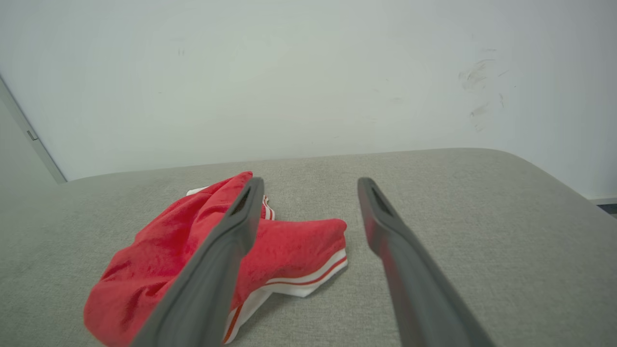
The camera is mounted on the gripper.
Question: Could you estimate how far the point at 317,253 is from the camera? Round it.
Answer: approximately 21 cm

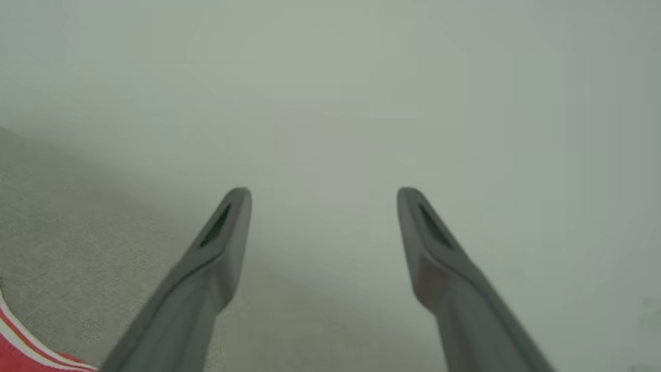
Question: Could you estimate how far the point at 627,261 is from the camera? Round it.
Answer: approximately 46 cm

